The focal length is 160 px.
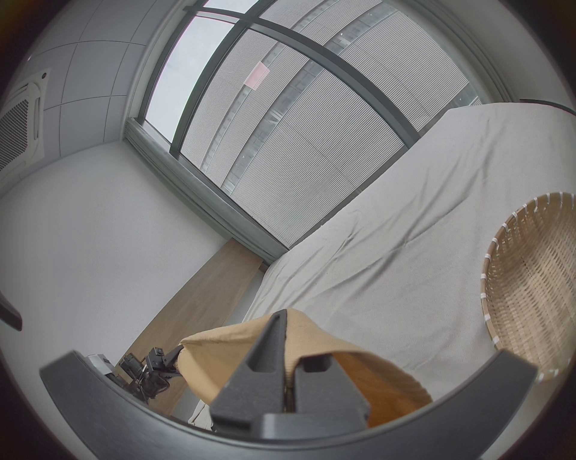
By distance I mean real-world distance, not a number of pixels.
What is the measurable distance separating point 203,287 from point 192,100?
64.70 inches

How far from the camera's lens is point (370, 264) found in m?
0.450

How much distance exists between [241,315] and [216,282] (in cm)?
32.3

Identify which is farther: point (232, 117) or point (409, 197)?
point (232, 117)

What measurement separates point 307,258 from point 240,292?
2.113 feet

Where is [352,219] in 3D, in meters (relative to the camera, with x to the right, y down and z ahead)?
(0.347, -0.055, 0.796)

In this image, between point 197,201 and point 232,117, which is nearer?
point 232,117

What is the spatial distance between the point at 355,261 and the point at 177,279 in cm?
118.5

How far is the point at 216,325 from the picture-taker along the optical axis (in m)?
0.891

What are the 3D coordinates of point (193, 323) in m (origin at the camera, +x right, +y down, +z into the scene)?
(-0.611, 0.604, 0.817)

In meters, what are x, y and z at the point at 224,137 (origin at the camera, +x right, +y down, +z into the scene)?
(-0.559, -0.818, 1.199)

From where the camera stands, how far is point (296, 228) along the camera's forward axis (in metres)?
1.405

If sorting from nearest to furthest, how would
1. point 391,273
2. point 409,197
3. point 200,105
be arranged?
point 391,273 → point 409,197 → point 200,105

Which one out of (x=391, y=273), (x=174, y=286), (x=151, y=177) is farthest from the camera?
(x=151, y=177)

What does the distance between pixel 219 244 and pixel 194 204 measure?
0.465 m

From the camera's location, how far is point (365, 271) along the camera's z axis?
0.448 m

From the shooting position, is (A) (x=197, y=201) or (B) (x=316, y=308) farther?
(A) (x=197, y=201)

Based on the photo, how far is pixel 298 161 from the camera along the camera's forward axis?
44.80 inches

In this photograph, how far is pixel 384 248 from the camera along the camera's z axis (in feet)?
1.460

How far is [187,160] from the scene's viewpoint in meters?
1.409

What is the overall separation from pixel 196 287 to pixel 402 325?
119.0cm

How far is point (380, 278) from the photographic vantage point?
0.380m

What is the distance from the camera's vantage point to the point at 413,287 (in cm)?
27.6
